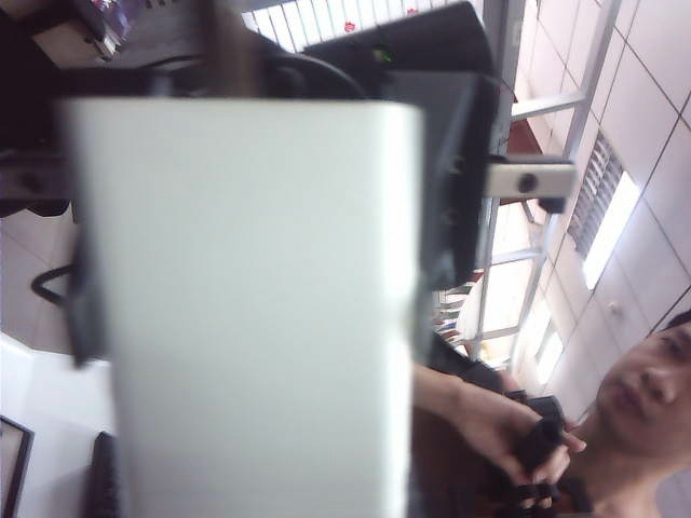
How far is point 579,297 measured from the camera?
10.162ft

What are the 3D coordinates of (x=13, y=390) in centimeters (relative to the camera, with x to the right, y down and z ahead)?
(-41.7, 15.9, 60.1)

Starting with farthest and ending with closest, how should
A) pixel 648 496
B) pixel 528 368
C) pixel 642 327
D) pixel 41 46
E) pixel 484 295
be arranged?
pixel 528 368, pixel 484 295, pixel 642 327, pixel 41 46, pixel 648 496

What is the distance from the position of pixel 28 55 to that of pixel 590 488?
1.48 m

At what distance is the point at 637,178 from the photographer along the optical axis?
2271 mm

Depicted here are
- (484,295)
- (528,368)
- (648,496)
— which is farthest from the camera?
(528,368)

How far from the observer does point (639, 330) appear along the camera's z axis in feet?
8.18

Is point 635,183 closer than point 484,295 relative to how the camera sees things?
Yes

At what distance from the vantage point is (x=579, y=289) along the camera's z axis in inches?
121.15

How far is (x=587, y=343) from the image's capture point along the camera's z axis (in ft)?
10.18

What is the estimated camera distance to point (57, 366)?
67.8 cm

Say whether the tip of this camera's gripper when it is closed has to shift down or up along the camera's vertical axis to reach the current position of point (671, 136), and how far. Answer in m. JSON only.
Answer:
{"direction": "up", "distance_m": 0.538}

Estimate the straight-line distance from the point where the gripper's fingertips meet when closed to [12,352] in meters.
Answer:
0.67

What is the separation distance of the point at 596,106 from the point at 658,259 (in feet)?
2.71

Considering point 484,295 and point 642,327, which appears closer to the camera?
point 642,327

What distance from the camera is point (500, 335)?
3713mm

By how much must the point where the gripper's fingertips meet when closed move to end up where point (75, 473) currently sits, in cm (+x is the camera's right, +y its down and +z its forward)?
(-36.9, 25.1, 57.0)

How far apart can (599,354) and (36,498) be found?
3041 millimetres

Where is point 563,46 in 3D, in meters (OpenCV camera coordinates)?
(1.106, -1.133, 2.624)

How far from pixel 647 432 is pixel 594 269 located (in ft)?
8.16

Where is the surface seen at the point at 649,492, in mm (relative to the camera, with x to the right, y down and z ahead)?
(353, 279, 589)

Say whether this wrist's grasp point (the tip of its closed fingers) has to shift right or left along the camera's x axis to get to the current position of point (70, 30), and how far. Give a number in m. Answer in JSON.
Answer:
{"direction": "left", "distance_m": 0.719}

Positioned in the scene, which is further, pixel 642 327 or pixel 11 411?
pixel 642 327

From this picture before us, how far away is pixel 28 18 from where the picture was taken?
3.978ft

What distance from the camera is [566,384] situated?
3575 mm

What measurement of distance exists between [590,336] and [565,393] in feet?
2.56

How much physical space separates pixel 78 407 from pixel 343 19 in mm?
1536
